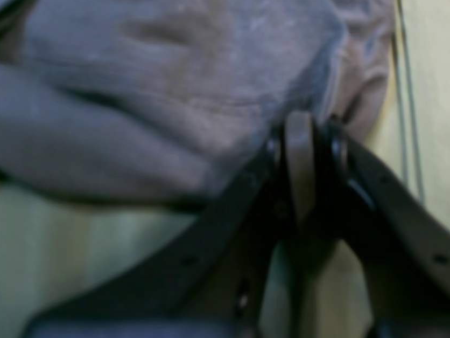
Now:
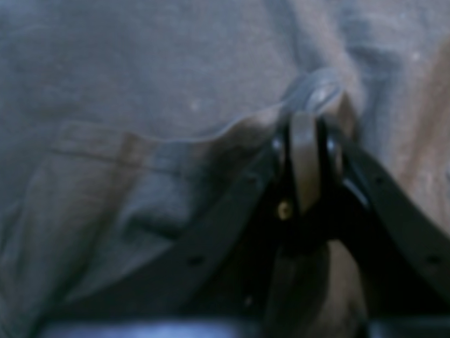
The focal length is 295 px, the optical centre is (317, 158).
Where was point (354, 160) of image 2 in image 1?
on the gripper
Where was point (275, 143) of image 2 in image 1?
on the gripper
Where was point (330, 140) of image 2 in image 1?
on the gripper
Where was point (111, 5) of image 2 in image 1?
out of view
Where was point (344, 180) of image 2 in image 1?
on the gripper
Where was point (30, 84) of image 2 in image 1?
out of view
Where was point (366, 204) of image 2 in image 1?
on the gripper
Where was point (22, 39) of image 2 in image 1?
out of view
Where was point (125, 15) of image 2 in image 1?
out of view
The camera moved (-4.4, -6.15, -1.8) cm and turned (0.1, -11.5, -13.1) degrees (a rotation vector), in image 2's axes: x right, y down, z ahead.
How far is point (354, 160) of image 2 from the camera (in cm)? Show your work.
In image 1: it moves with the camera, so can't triangulate
Depth ≈ 9.1 cm
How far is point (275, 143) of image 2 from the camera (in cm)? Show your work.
In image 1: it moves with the camera, so can't triangulate
Depth ≈ 10.1 cm
